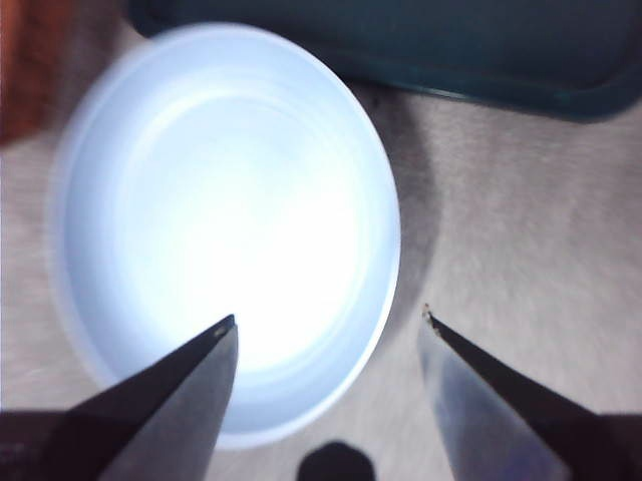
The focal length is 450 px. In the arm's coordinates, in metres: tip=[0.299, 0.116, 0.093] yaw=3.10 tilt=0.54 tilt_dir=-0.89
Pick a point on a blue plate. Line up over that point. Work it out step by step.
Blue plate: pixel (220, 219)
Where the gripper would land: (385, 302)
Offset right in the image ≈ -0.096 m
Offset up in the image ≈ 0.039 m
Image right, in the arm's axes = (cos(yaw), sin(yaw)) = (cos(3.10), sin(3.10)) = (-0.999, 0.042)
Image up, in the arm's axes = (-sin(yaw), cos(yaw)) = (-0.042, -0.999)
Move = offset right * image right + offset up * image up = -0.096 * (-0.999, 0.042) + 0.039 * (-0.042, -0.999) = (0.094, -0.043) m
New position = tip + move = (0.299, 0.116) + (0.094, -0.043) = (0.393, 0.073) m
Length of the move = sqrt(0.094^2 + (-0.043)^2) = 0.103 m
Lined up already (within 0.02 m)? 0.103 >= 0.02, so no
